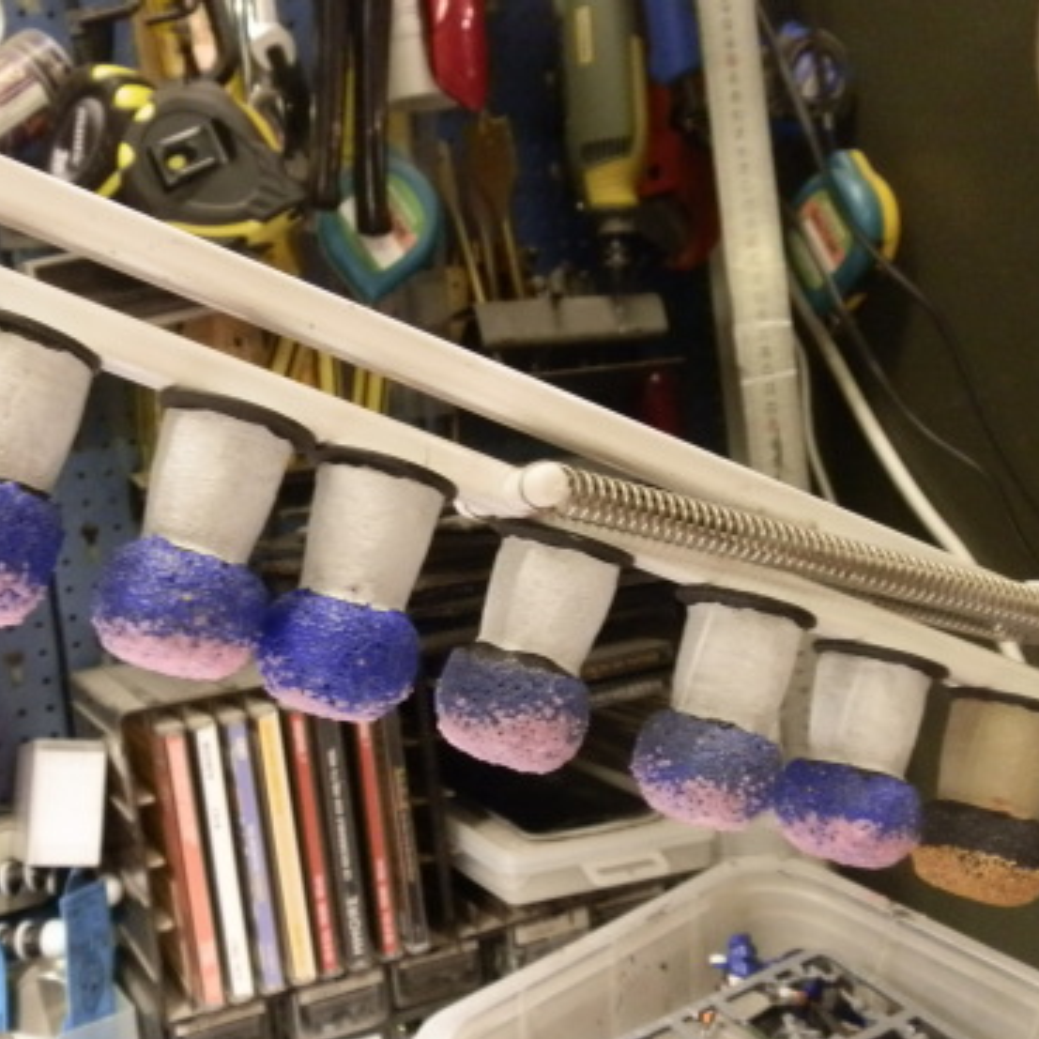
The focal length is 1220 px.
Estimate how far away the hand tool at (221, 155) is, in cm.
60.5
